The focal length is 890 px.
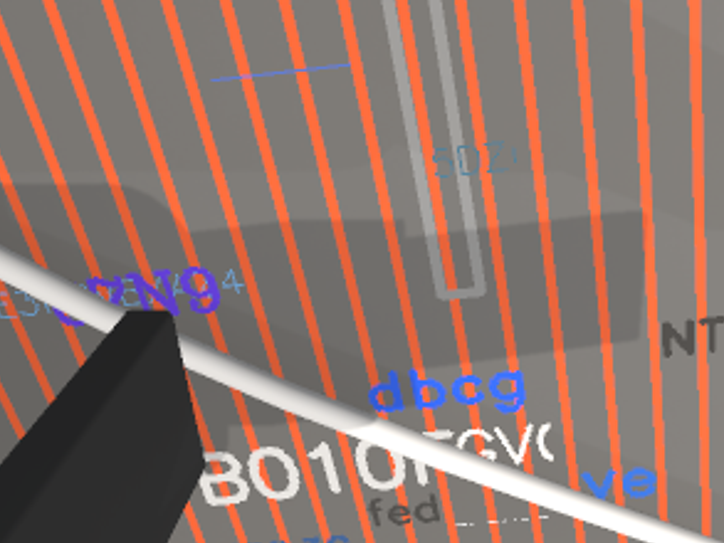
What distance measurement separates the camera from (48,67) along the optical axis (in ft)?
0.475

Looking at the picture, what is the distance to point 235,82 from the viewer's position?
0.141 metres

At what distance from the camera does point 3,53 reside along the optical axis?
145 millimetres

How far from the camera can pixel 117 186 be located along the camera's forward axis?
152mm

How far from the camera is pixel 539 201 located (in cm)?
14.1
